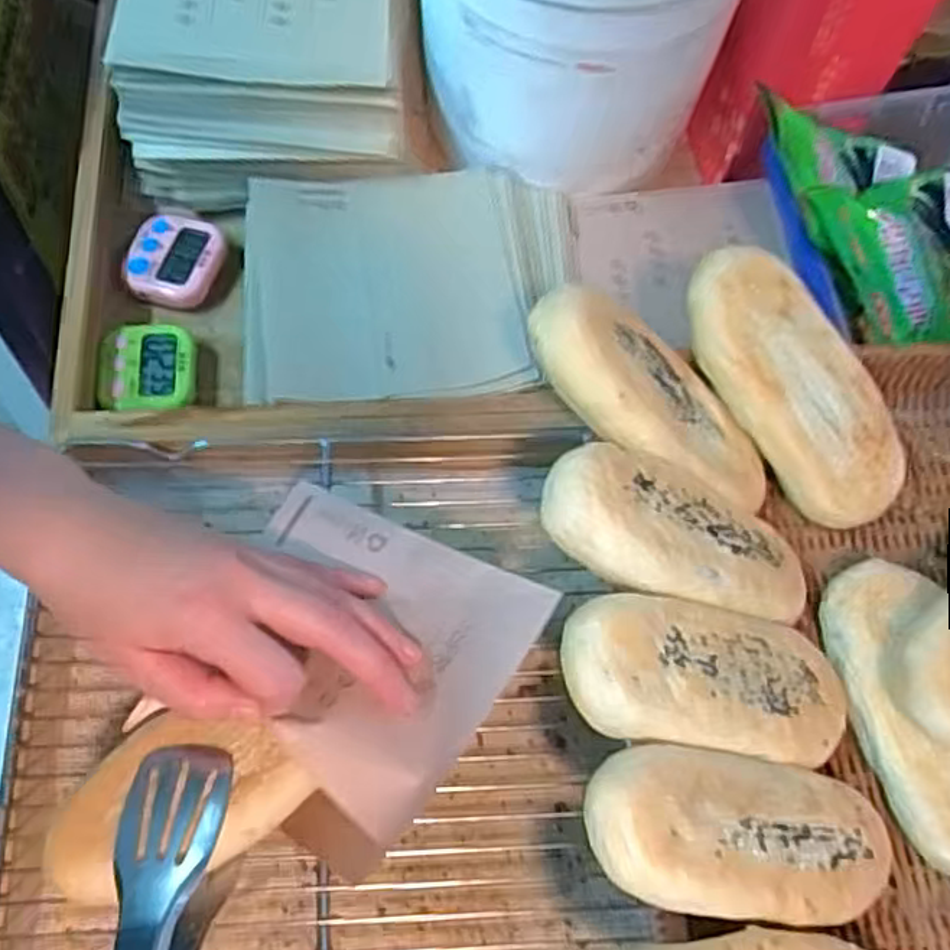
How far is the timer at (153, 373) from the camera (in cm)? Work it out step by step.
Edge pixels: (98, 368), (197, 368)
Real size ≈ 6.2 cm
Size in the image = 197 - 98 = 99 px
Focal length ≈ 900 px
Distance from the camera = focal length × real size / size in the image = 900 × 6.2 / 99 = 56.4 cm
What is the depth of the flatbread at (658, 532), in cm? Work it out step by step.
Edge pixels: (542, 493), (805, 580)
Real size ≈ 12.6 cm
Size in the image = √((805 - 542)² + (580 - 493)²) = 277 px
Distance from the camera = focal length × real size / size in the image = 900 × 12.6 / 277 = 40.9 cm
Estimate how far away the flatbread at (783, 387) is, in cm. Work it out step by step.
Edge pixels: (707, 256), (884, 515)
Real size ≈ 15.7 cm
Size in the image = √((884 - 707)² + (515 - 256)²) = 314 px
Distance from the camera = focal length × real size / size in the image = 900 × 15.7 / 314 = 45.0 cm
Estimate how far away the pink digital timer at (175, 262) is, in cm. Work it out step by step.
Edge pixels: (190, 216), (157, 306)
Real size ≈ 6.3 cm
Size in the image = √((190 - 157)² + (306 - 216)²) = 96 px
Distance from the camera = focal length × real size / size in the image = 900 × 6.3 / 96 = 59.1 cm
